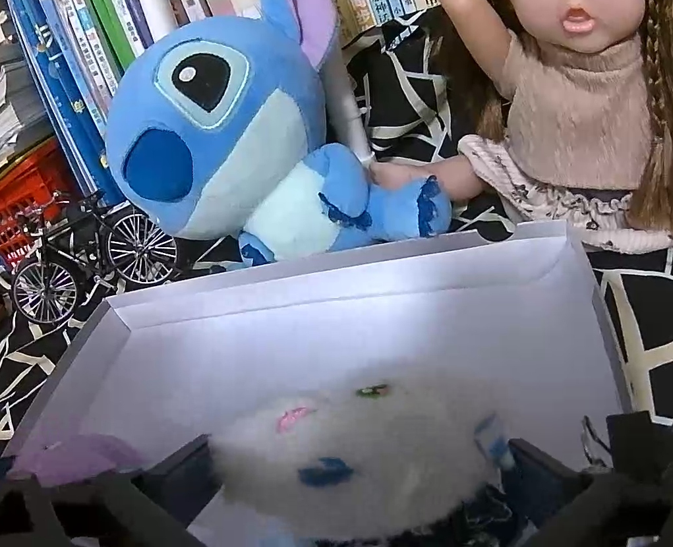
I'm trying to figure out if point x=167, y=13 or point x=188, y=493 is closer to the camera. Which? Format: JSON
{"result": "point x=188, y=493"}
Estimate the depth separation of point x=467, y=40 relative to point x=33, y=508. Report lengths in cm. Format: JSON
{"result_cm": 15.9}
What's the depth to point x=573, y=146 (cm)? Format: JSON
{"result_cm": 23.0}
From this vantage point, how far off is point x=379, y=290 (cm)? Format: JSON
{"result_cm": 26.1}
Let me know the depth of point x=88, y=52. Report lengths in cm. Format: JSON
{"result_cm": 33.7}
